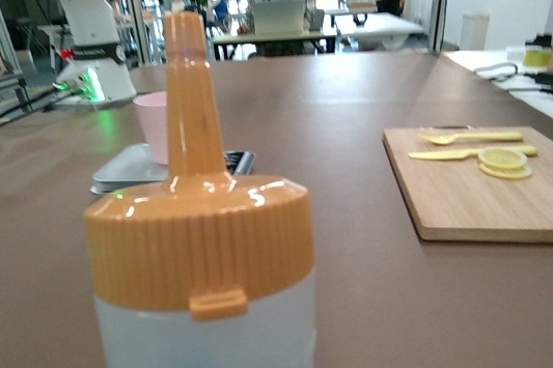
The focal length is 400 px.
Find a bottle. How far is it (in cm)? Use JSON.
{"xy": [201, 258], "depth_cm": 7.7}
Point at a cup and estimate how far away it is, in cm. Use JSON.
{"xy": [151, 105], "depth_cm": 52.1}
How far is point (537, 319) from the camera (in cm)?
30.5
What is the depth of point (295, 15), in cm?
259.3
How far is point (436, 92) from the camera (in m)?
0.954
